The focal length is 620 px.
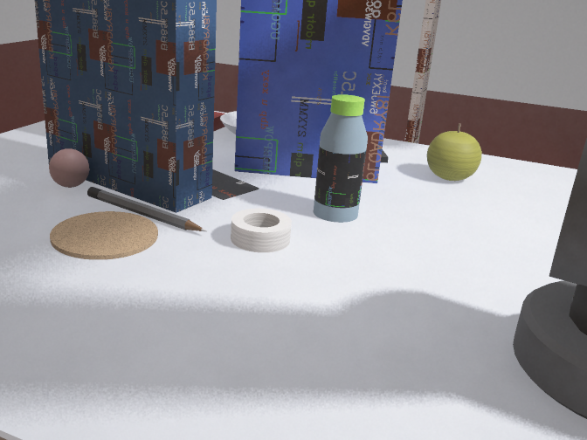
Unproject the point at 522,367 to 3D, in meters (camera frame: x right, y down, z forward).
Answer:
(0.143, 0.092, 0.397)

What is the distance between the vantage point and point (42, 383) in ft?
1.15

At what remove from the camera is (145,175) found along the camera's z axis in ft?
1.96

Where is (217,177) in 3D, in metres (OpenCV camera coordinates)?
(-0.085, -0.047, 0.688)

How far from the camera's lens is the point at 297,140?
69.5 centimetres

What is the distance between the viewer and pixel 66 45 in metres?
0.60

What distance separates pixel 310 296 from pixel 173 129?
0.681 feet

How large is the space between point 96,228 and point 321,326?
230 millimetres

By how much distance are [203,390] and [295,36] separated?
0.42 meters

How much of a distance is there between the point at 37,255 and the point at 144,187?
0.14 metres

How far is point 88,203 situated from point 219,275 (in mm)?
190

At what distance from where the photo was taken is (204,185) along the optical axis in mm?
616

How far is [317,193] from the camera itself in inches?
23.67

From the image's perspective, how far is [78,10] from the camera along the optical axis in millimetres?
581

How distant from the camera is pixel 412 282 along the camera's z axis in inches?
19.64

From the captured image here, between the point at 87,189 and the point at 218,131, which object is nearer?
the point at 87,189

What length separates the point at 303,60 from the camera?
66.0 cm

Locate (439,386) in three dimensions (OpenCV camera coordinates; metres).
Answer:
(0.088, 0.100, 0.380)

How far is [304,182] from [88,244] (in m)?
0.27
